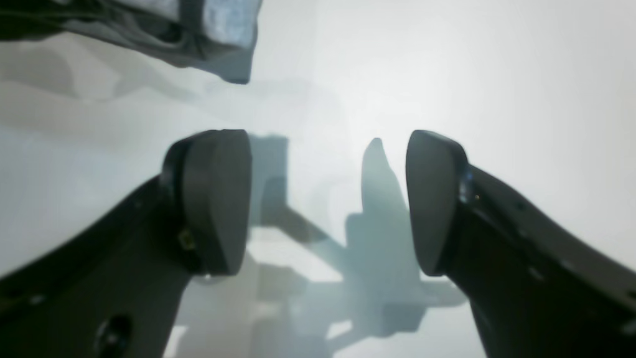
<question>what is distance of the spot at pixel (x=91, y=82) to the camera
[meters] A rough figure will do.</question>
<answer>0.16 meters</answer>
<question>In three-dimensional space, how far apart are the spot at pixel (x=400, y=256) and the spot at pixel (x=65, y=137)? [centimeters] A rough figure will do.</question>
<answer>16 centimeters</answer>
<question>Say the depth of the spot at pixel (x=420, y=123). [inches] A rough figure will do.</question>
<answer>6 inches</answer>
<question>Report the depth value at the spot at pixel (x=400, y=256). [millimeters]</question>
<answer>168 millimeters</answer>
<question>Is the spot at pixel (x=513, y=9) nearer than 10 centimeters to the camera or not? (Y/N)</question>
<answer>N</answer>
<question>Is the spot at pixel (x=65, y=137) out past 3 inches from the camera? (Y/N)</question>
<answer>Y</answer>
